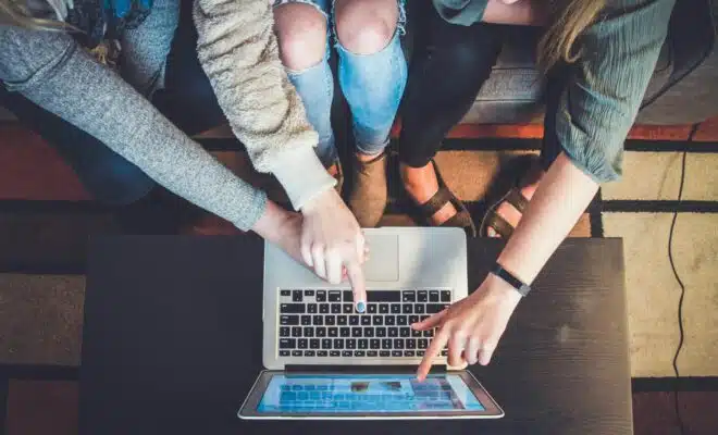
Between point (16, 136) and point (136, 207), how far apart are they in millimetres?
390

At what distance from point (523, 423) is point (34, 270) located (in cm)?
114

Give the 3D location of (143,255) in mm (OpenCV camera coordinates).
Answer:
(-315, 55, 818)

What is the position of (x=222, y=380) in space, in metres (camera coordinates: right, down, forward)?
(-0.19, 0.23, 0.79)

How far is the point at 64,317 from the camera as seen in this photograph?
4.25 ft

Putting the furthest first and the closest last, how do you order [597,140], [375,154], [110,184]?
[375,154]
[110,184]
[597,140]

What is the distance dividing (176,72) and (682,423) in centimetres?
129

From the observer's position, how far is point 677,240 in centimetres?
131

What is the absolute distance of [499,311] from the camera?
0.76 m

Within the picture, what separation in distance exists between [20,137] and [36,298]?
1.31 ft

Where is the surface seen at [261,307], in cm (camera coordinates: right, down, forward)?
(-14, 13, 81)

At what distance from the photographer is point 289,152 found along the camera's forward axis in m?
0.75

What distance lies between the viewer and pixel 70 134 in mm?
906

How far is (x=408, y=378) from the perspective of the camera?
770mm

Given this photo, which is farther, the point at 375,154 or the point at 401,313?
the point at 375,154

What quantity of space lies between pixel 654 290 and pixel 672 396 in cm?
24

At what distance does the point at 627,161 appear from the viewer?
4.39ft

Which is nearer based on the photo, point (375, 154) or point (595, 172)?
point (595, 172)

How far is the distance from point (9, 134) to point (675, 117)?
5.13 feet

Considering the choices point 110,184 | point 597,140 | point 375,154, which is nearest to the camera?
point 597,140

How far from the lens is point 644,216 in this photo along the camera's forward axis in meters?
1.32

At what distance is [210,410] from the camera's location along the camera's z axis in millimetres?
782

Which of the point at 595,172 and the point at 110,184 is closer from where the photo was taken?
the point at 595,172
